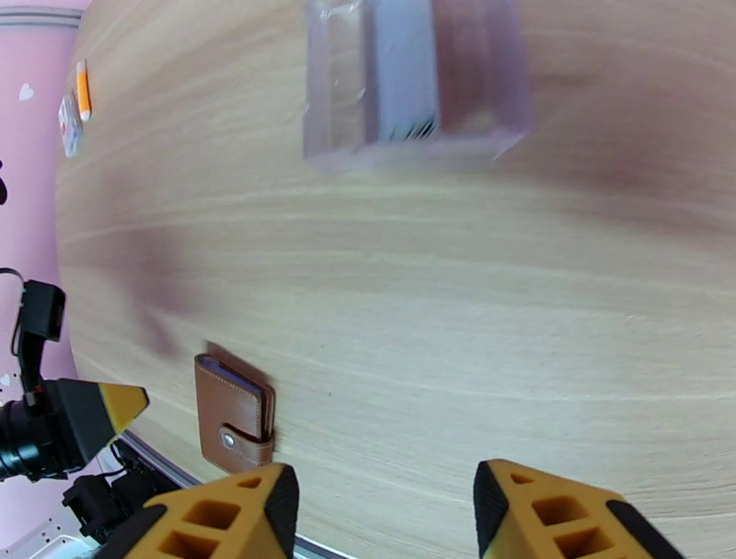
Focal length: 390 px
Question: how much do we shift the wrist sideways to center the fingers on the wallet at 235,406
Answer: 11.0 cm to the left.

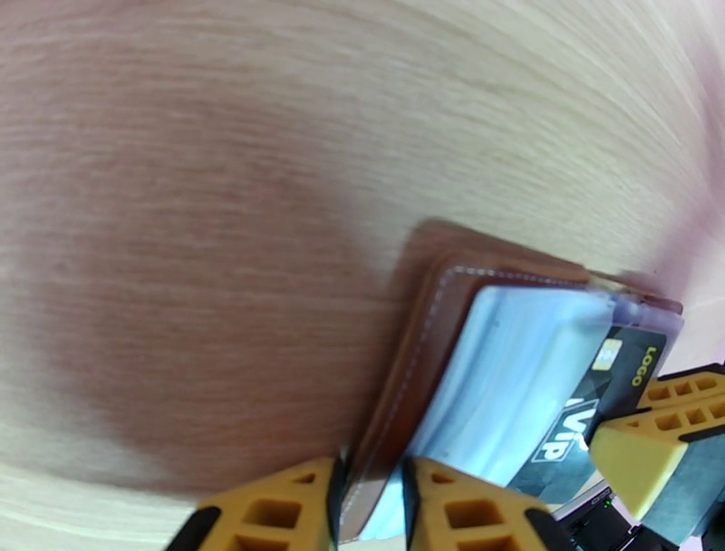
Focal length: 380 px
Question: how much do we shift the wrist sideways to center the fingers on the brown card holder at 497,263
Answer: 2.5 cm to the right.

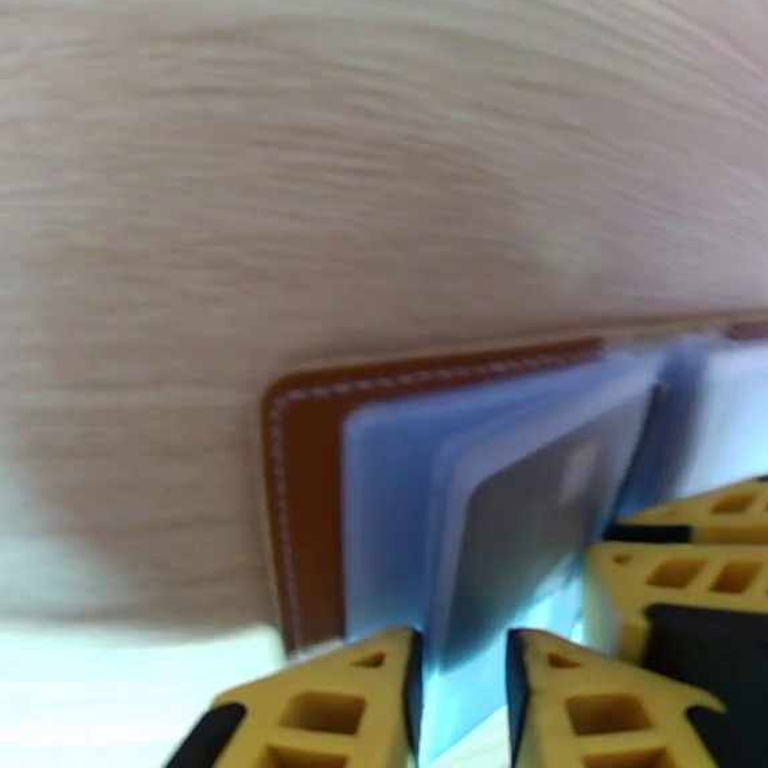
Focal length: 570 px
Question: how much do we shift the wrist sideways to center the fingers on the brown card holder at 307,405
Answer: 2.2 cm to the left.

